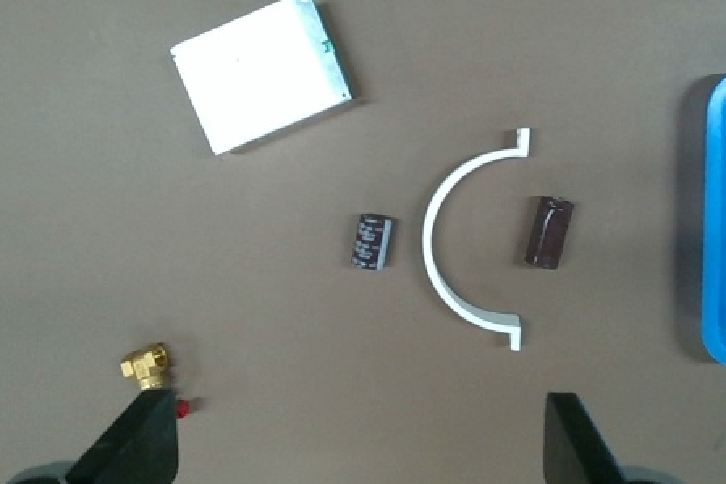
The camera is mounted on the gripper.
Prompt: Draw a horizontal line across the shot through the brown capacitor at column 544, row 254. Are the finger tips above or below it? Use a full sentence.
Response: The finger tips appear below the brown capacitor at column 544, row 254 in the shot.

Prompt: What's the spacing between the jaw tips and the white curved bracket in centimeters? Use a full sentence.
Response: Measured at the fingertips, my distance to the white curved bracket is 42.1 centimetres.

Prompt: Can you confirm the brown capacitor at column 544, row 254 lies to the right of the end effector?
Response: yes

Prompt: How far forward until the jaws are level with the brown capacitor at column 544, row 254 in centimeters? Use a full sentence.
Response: To be level with the brown capacitor at column 544, row 254, the gripper must still advance 38.9 centimetres.

